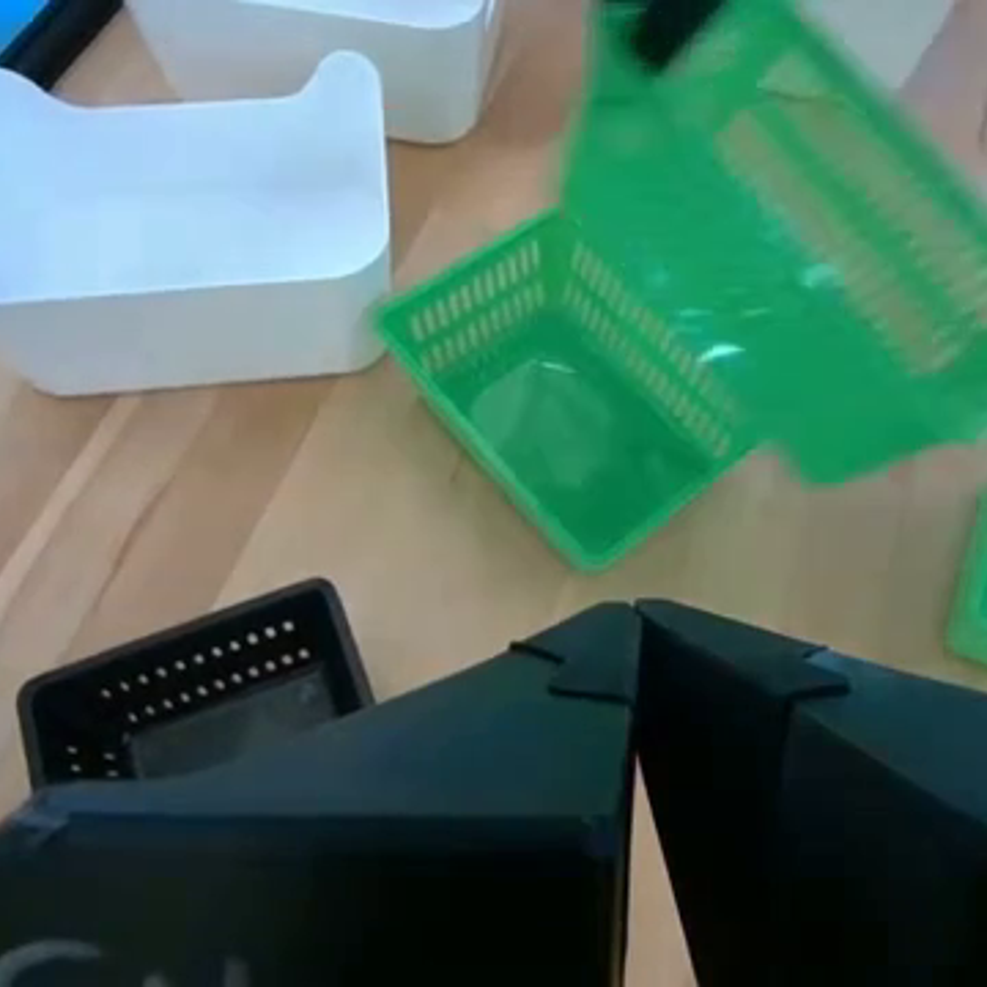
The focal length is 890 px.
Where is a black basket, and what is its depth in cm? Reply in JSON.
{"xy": [149, 711], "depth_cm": 34.3}
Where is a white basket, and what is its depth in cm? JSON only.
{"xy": [182, 259], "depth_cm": 46.7}
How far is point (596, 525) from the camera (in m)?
0.416
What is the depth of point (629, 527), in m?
0.416
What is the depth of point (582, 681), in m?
0.072
